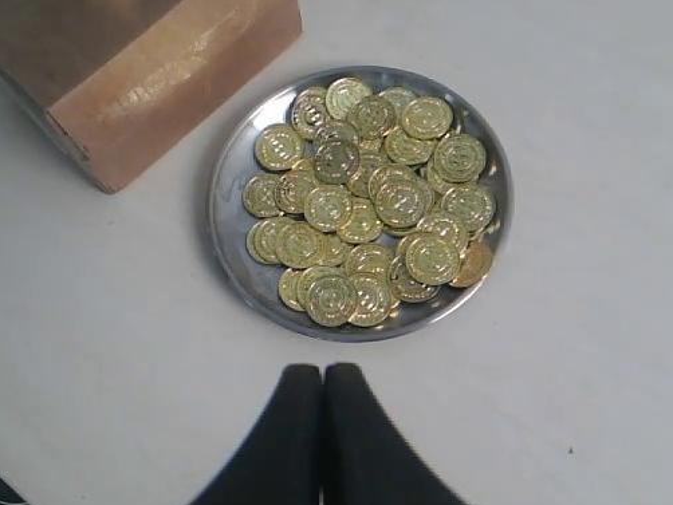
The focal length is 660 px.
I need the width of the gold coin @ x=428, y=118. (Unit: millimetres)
Approximately 35 mm.
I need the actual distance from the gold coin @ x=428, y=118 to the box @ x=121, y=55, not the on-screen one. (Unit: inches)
Estimated: 8.0 in.
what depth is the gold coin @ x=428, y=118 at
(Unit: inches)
17.9 in or so.
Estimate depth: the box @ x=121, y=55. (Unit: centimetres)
I'd say 39.7 cm.
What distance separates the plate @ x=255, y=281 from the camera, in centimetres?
Looks like 43.2 cm.
